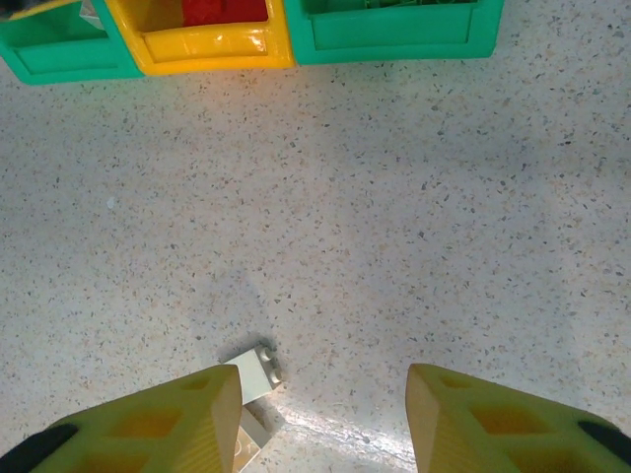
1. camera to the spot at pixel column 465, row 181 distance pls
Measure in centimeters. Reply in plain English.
The spot at pixel column 465, row 181 appears at a camera distance of 24.7 centimeters.
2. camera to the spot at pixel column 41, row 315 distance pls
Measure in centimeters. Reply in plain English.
From the viewpoint of this photo, the spot at pixel column 41, row 315 is 33.8 centimeters away.
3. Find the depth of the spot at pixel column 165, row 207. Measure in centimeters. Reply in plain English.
Looking through the camera, the spot at pixel column 165, row 207 is about 30.9 centimeters away.
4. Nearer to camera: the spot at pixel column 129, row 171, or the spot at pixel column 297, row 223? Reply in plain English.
Measured from the camera, the closer of the spot at pixel column 129, row 171 and the spot at pixel column 297, row 223 is the spot at pixel column 297, row 223.
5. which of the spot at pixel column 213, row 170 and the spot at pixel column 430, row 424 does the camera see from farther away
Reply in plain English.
Comparing how far the spot at pixel column 213, row 170 and the spot at pixel column 430, row 424 are from the camera, the farther is the spot at pixel column 213, row 170.
